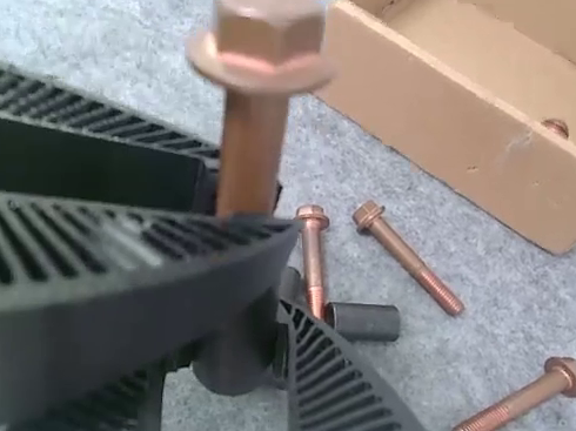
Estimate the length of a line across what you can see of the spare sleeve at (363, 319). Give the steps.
Physical span ≈ 1.7 cm
Opposite edges: (363, 303), (363, 339)
Span in pixels = 339 − 303 = 36 px
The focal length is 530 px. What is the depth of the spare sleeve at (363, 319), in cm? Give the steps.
Depth = focal length × physical span ÷ span in pixels = 530 × 1.7 ÷ 36 = 25.0 cm
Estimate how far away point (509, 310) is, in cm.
29.2
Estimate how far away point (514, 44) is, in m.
0.41
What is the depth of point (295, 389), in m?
0.10
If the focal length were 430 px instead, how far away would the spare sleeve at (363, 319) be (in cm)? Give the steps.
Depth = focal length × physical span ÷ span in pixels = 430 × 1.7 ÷ 36 = 20.3 cm
